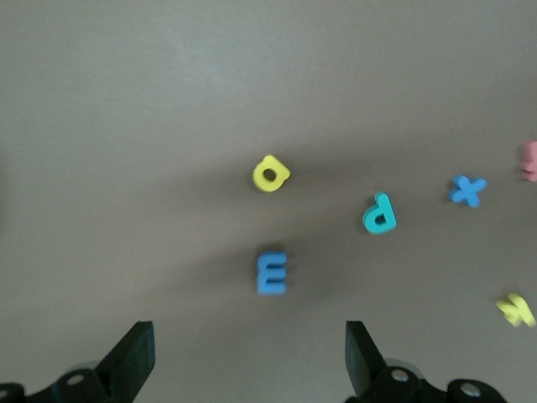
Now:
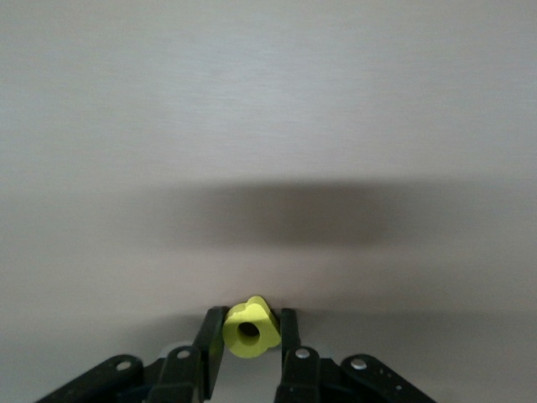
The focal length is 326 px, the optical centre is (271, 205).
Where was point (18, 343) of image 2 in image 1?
[109, 225]
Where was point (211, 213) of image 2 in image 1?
[212, 107]
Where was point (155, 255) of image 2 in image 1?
[184, 142]
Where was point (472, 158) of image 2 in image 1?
[355, 36]
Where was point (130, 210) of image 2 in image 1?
[162, 117]
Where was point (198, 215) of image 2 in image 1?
[205, 110]
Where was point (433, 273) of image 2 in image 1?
[350, 112]
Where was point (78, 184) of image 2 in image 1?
[125, 108]
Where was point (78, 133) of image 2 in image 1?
[117, 75]
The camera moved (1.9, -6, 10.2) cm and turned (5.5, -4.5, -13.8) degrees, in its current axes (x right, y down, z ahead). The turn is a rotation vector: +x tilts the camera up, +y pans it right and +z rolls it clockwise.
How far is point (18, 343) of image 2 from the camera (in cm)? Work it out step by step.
Same point in image 1: (109, 225)
Lens distortion: small
Corrected for the turn = (109, 225) rotated by (-5.5, 4.5, 13.8) degrees = (135, 220)
Disparity in y = 220 - 343 = -123 px
Pixels from centre = 220 - 205 = 15 px
Depth = (focal length × move down - pixels from centre × move ahead) / disparity = (326 × (-6) - 15 × 10.2) / (-123) = (-1956 - 153) / (-123) = -2109 / (-123) = 17.1 cm
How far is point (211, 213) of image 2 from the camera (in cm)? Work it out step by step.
Same point in image 1: (212, 107)
Lens distortion: small
Corrected for the turn = (212, 107) rotated by (-5.5, 4.5, 13.8) degrees = (260, 133)
Disparity in y = 133 - 213 = -80 px
Pixels from centre = 133 - 205 = -72 px
Depth = (focal length × move down - pixels from centre × move ahead) / disparity = (326 × (-6) - (-72) × 10.2) / (-80) = (-1956 - (-734.4)) / (-80) = -1221.6 / (-80) = 15.3 cm
